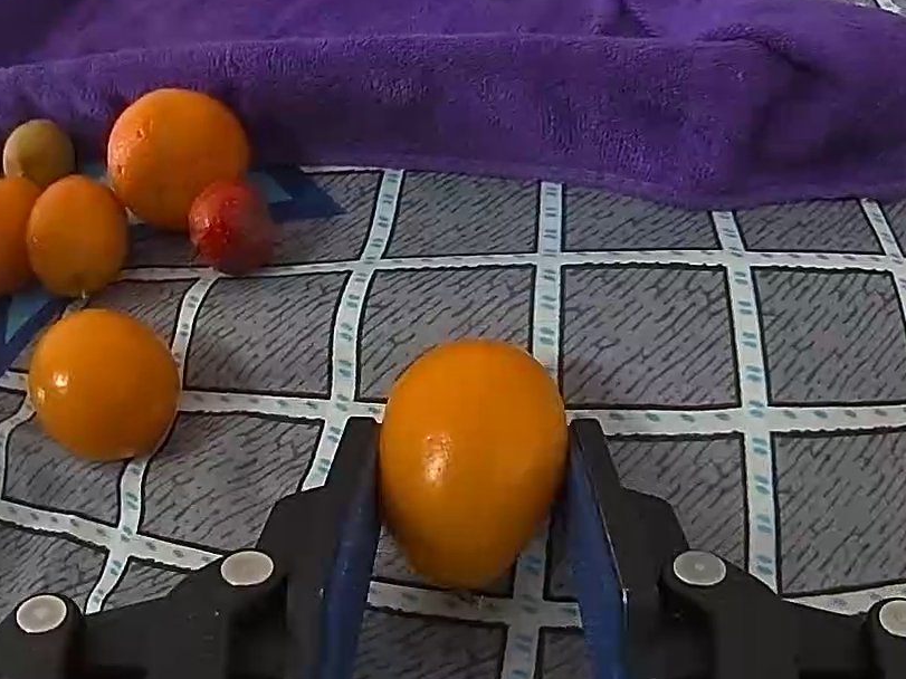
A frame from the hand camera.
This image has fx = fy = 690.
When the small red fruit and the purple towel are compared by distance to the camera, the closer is the small red fruit.
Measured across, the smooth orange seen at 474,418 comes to 3 centimeters.
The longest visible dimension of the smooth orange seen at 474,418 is 4 centimeters.
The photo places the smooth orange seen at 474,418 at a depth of 10 centimeters.
